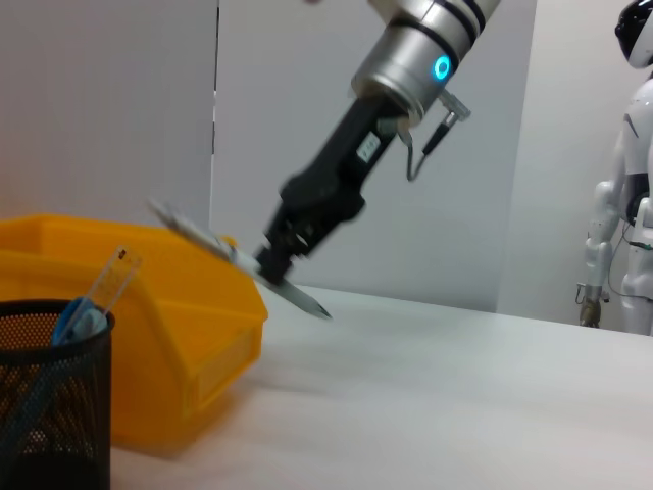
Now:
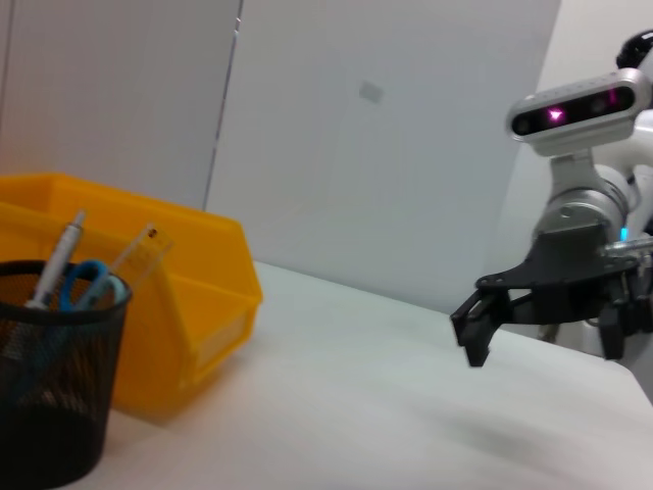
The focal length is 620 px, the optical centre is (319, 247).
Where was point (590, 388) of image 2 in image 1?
[628, 368]
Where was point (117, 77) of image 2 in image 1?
[97, 110]
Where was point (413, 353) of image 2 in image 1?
[436, 354]
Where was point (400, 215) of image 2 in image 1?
[407, 215]
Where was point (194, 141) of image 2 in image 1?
[188, 168]
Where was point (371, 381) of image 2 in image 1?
[393, 387]
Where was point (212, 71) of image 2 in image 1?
[197, 96]
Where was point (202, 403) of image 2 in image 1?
[214, 432]
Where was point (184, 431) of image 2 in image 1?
[195, 463]
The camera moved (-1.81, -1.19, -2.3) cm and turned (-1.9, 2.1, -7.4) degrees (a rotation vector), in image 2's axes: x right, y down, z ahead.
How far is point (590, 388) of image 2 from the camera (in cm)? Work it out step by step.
In image 1: (628, 368)
Lens distortion: small
Without the rotation = (628, 368) rotated by (1.9, -2.1, 7.4) degrees = (582, 381)
Disparity in x = 582 - 590 = -8 px, too small to triangulate
Estimated depth ≈ 66.8 cm
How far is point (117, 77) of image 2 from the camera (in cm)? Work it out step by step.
In image 1: (97, 110)
Lens distortion: small
Without the rotation = (97, 110) rotated by (1.9, -2.1, 7.4) degrees = (90, 57)
Disparity in x = 90 - 117 = -27 px
Pixels from centre = 90 - 319 = -229 px
Depth = (focal length * move right - pixels from centre * move ahead) / disparity = (620 * (-1.81) - (-229) * (-2.3)) / (-27) = (-1122.2 - 526.7) / (-27) = -1648.9 / (-27) = 61.1 cm
